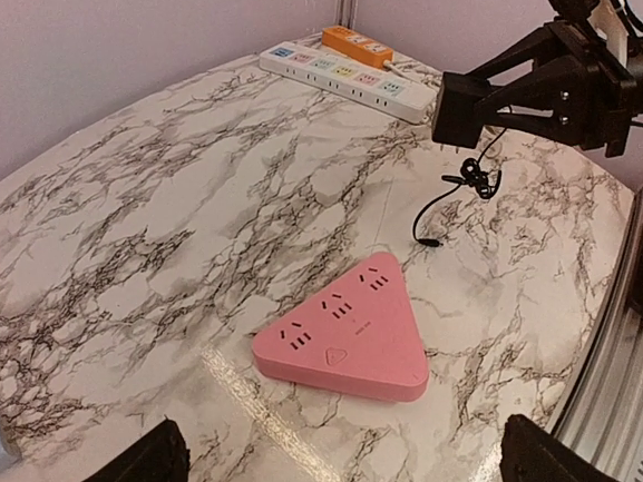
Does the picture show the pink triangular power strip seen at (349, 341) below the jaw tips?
No.
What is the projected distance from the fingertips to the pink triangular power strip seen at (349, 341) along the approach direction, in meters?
About 0.160 m.
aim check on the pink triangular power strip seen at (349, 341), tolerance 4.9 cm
No.
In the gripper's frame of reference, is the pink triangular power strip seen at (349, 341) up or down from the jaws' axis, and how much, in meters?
0.090 m down.
